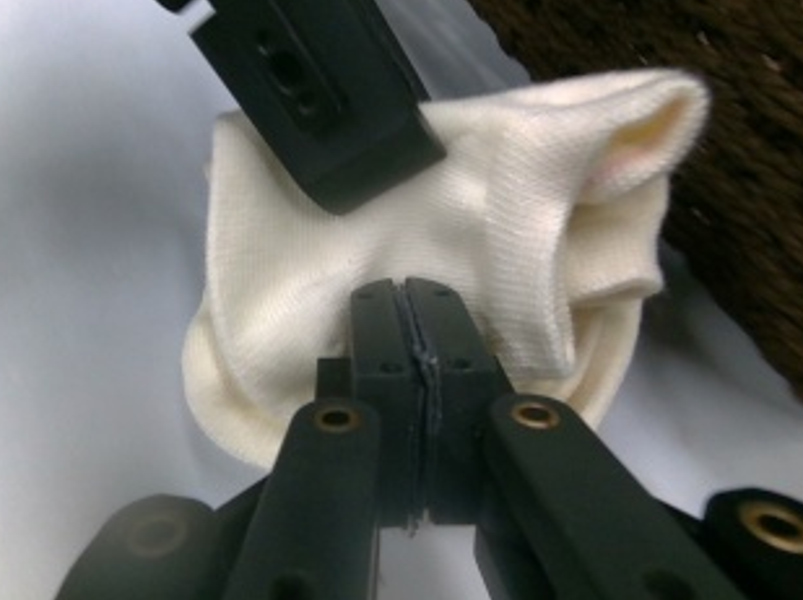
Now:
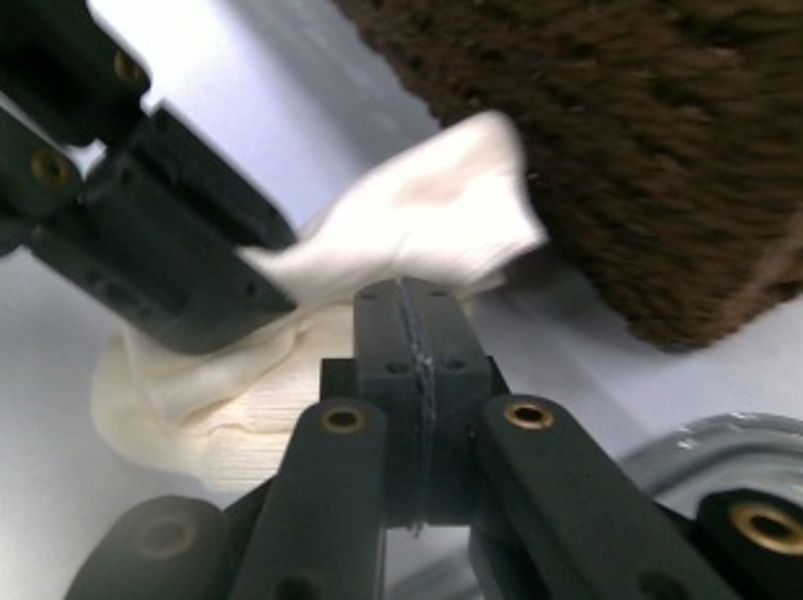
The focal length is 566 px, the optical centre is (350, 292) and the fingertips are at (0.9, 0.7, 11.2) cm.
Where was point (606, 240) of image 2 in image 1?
[791, 292]
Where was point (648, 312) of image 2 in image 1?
out of view
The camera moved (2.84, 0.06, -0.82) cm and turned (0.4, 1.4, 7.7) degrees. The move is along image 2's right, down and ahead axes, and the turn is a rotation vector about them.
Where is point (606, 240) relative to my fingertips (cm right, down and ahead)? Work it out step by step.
In image 1: (791, 292)
Lens distortion: small
Corrected for the turn = (791, 292) rotated by (-0.4, -1.4, -7.7) degrees = (765, 239)
Shift in x = 765 − 606 = 159 px
Pixels from centre = 765 − 350 = 415 px
Depth = (focal length × move right − pixels from centre × move ahead) ÷ shift = (566 × 2.84 − 415 × (-0.82)) ÷ 159 = (1607.44 − (-340.3)) ÷ 159 = 1947.74 ÷ 159 = 12.2 cm
Right of the camera = (x − centre x) × depth ÷ focal length = (606 − 350) × 12.2 ÷ 566 = 5.5 cm
Down from the camera = (y − centre y) × depth ÷ focal length = (240 − 292) × 12.2 ÷ 566 = -1.1 cm
From the fingertips = (right, down, depth) − fingertips = (5.5, -1.1, 12.2) − (0.9, 0.7, 11.2) = (4.6, -1.8, 1.0) cm
Would the fingertips close on that exact spot? no
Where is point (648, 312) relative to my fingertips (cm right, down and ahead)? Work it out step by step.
In image 1: out of view, so can't triangulate
Depth by eye ≈ 12.0 cm
Right of the camera = (x − centre x) × depth ÷ focal length = (648 − 350) × 12.0 ÷ 566 = 6.3 cm
Down from the camera = (y − centre y) × depth ÷ focal length = (312 − 292) × 12.0 ÷ 566 = 0.4 cm
From the fingertips = (right, down, depth) − fingertips = (6.3, 0.4, 12.0) − (0.9, 0.7, 11.2) = (5.4, -0.3, 0.8) cm
Would the fingertips close on that exact spot? no
